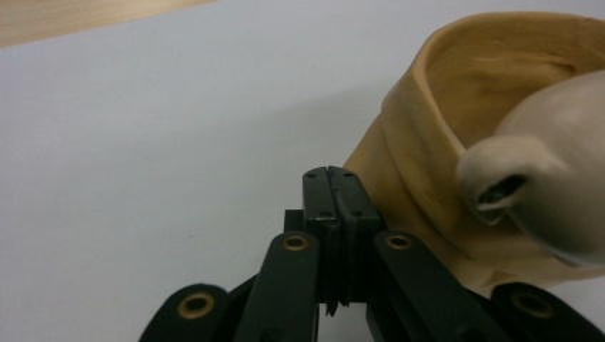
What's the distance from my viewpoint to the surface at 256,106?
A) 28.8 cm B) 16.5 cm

B

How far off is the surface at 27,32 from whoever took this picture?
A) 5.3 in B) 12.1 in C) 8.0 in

C

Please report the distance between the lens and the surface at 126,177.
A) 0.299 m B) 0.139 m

B

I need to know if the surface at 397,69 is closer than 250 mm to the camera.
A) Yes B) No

A

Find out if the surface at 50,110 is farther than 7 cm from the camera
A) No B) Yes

B

